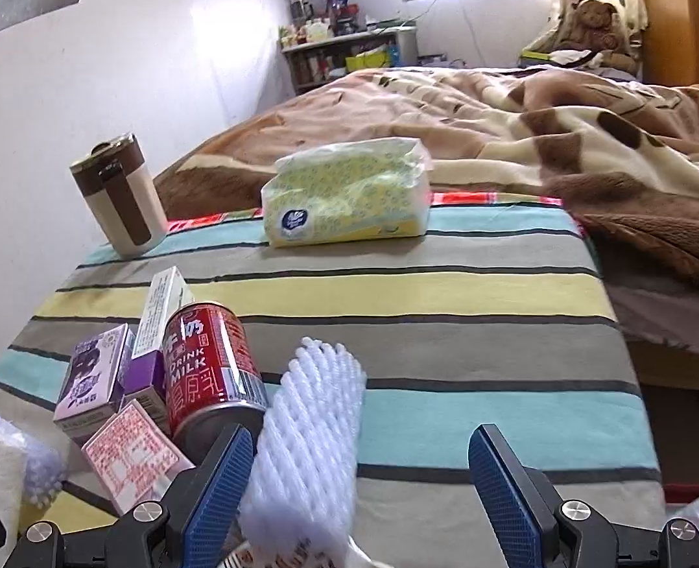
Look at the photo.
The nearer to the camera, of the surface at (421, 134) and the surface at (387, 14), is the surface at (421, 134).
The surface at (109, 220) is farther from the camera than the surface at (93, 542) by 31.6 centimeters.
The estimated depth of the surface at (404, 48) from the camera is 202.6 centimeters.
The z-distance from the camera to the surface at (100, 162) is 34.5 centimeters.
Looking through the camera, the surface at (157, 301) is about 25.5 centimeters away.
A straight line from the surface at (93, 542) to the surface at (421, 134) would be 72.5 centimeters long.
